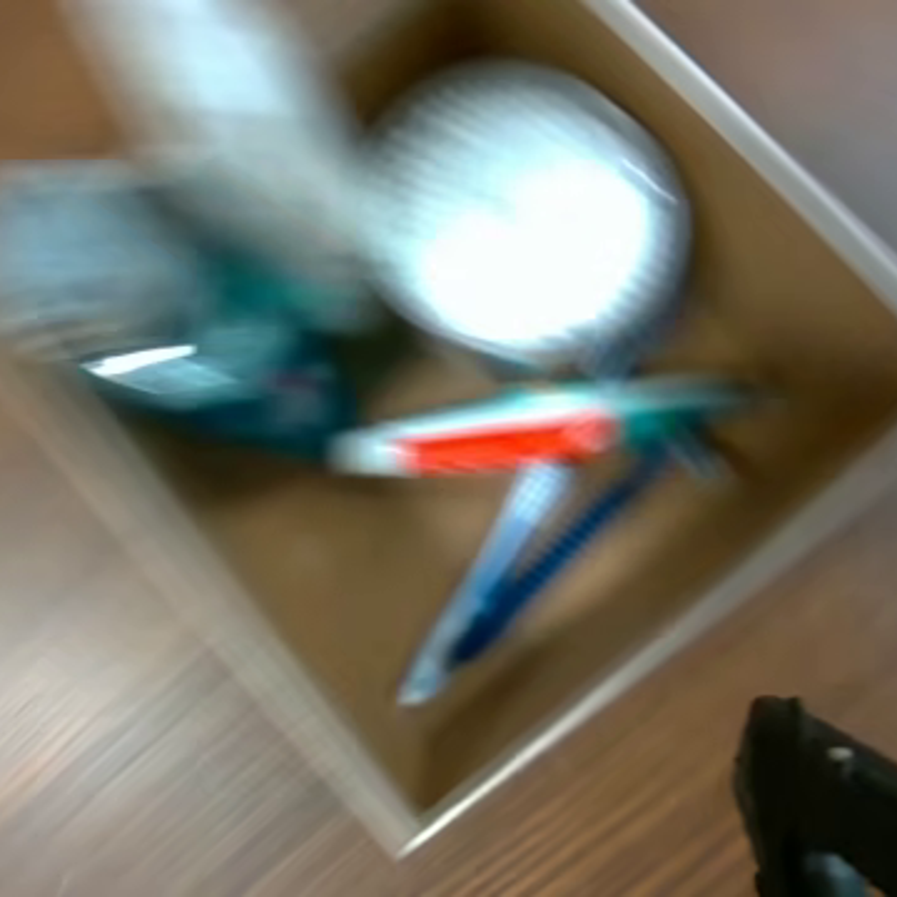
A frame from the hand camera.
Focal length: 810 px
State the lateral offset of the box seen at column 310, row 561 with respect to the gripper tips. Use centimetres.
1.7 centimetres left.
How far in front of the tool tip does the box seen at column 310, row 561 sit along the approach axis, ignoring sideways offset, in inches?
7.1 inches.
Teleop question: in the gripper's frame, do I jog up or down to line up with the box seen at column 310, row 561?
Down.
